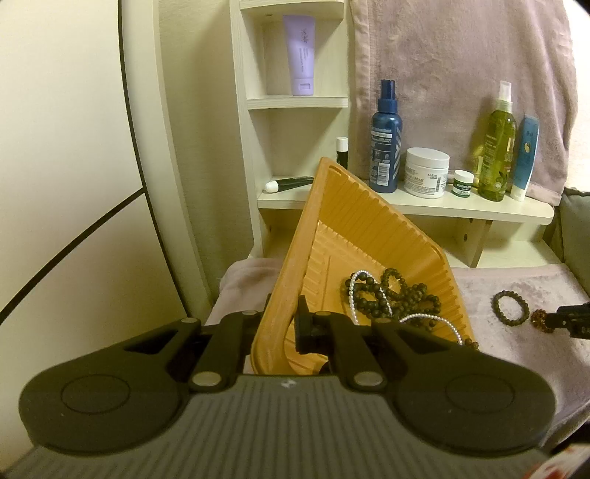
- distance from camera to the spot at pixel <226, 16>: 309 millimetres
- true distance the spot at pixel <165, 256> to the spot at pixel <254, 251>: 225 millimetres
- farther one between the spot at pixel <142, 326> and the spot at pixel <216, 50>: the spot at pixel <142, 326>
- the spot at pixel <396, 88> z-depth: 325 millimetres
